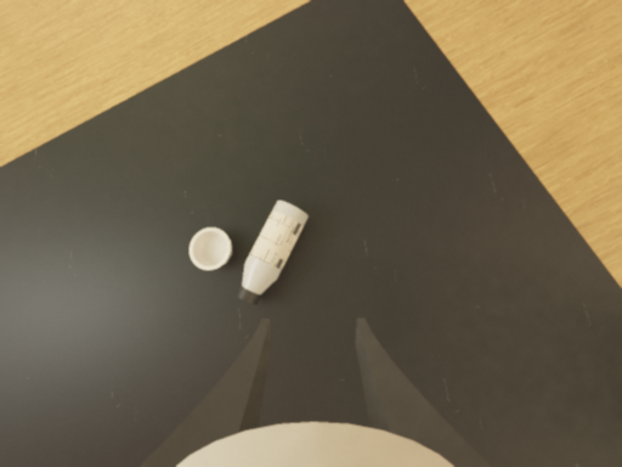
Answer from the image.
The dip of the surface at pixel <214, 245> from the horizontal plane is 1 deg.
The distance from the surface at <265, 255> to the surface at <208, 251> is 10.0 centimetres.
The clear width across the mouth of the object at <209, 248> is 4.7 centimetres.
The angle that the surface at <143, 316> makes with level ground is 0 deg.
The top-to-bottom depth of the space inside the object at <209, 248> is 1.8 centimetres.
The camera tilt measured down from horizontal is 78 deg.
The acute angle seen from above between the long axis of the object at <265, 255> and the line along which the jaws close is 63 deg.
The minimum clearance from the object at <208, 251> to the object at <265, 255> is 2.6 centimetres.
